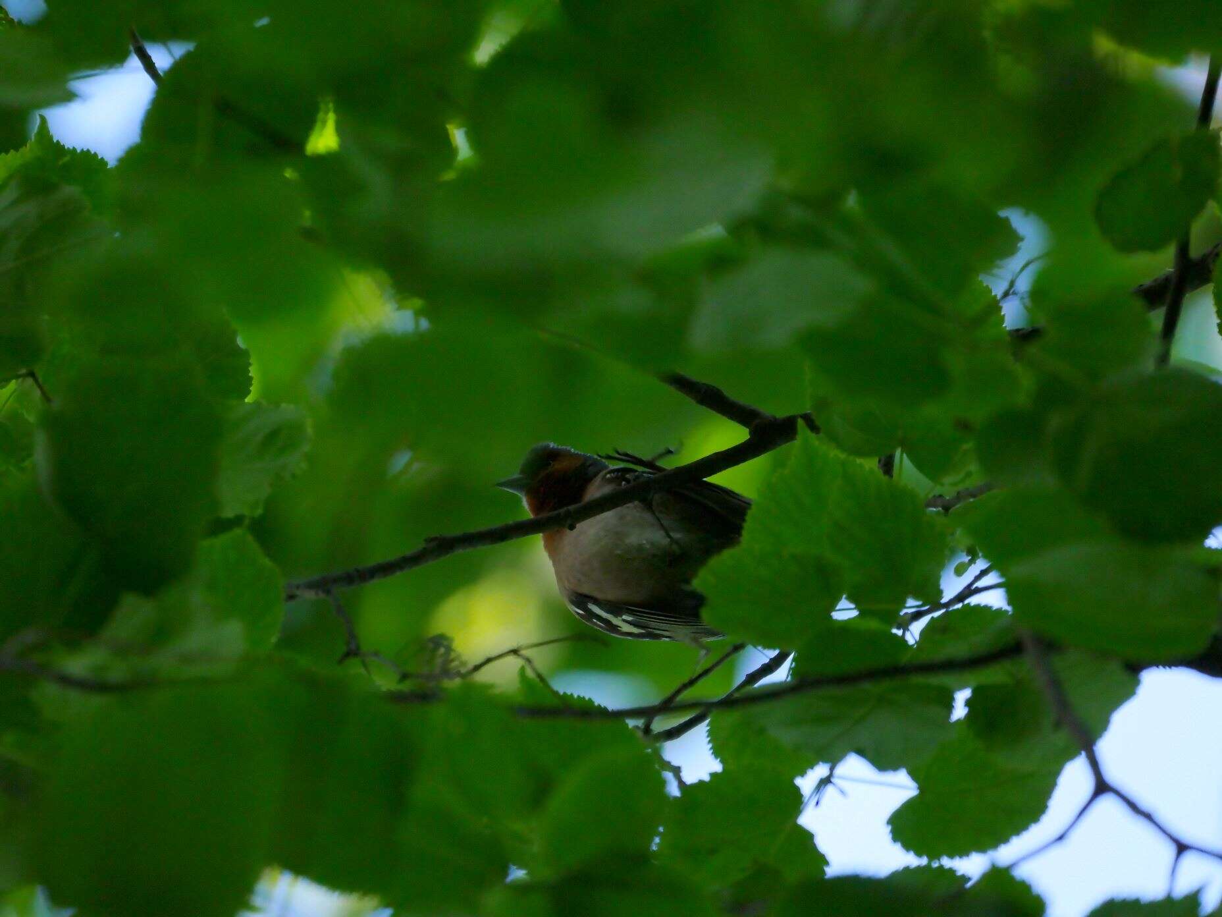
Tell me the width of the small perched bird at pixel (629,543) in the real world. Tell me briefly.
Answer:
About 0.058 m, judging by the image.
